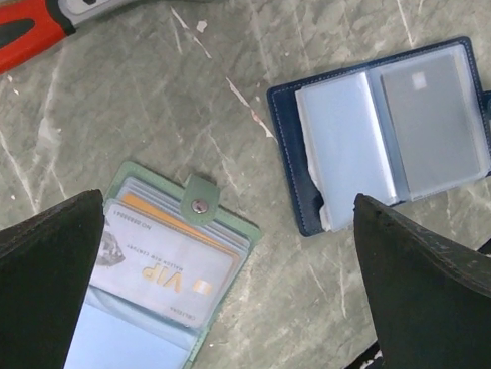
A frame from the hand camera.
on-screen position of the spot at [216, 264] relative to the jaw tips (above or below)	below
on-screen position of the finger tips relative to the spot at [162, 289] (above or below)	above
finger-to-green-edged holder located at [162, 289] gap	15.6 cm
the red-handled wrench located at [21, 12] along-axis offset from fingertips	14.5 cm
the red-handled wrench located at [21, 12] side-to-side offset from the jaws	12.9 cm to the left
